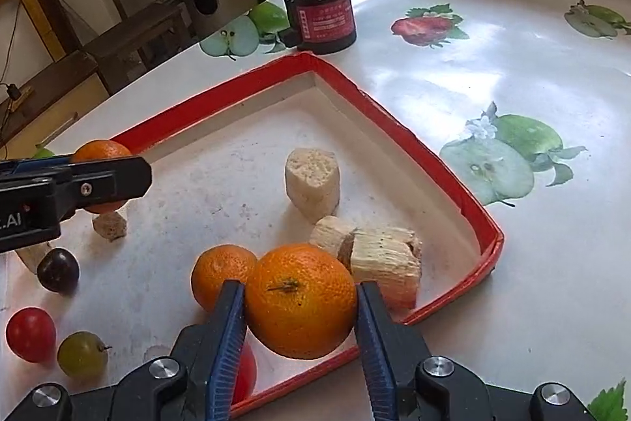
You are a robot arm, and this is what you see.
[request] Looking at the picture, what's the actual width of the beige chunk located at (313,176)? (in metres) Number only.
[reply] 0.028
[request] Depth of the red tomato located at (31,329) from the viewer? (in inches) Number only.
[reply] 7.0
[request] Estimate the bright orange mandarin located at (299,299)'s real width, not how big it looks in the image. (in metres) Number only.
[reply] 0.034
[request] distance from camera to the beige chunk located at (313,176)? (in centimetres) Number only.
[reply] 19.9
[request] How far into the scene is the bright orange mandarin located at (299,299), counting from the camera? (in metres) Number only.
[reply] 0.107
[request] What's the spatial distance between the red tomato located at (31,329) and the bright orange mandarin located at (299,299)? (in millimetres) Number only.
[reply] 172
